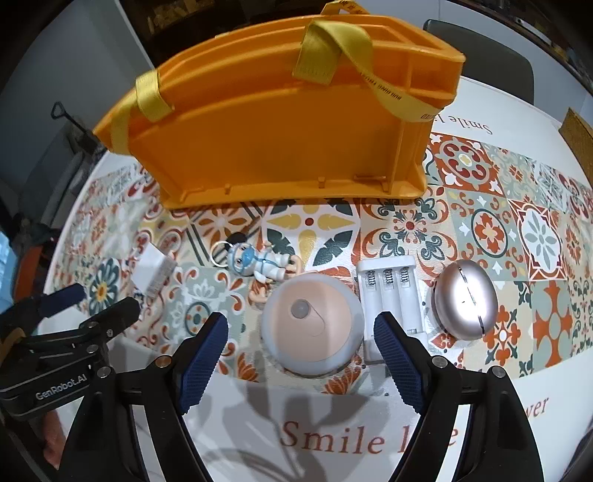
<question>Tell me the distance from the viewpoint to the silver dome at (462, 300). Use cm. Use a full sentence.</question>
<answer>From where the picture was taken, the silver dome at (462, 300) is about 13.0 centimetres away.</answer>
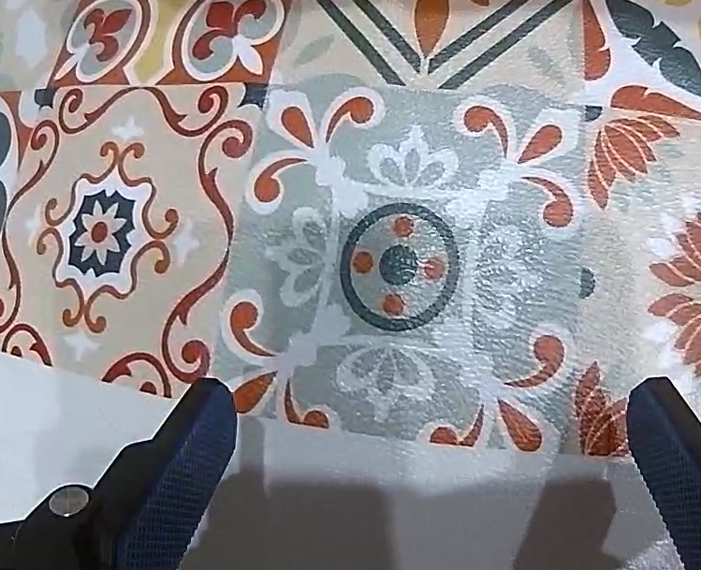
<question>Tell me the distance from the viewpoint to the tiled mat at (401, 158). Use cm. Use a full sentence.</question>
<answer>From where the picture was taken, the tiled mat at (401, 158) is about 15.1 centimetres away.</answer>
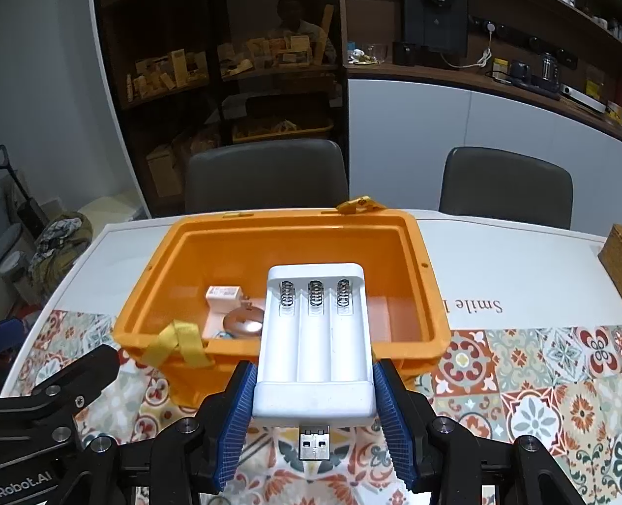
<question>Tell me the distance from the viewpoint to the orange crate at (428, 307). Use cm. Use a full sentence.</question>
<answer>From where the picture was taken, the orange crate at (428, 307) is about 23.7 centimetres away.</answer>
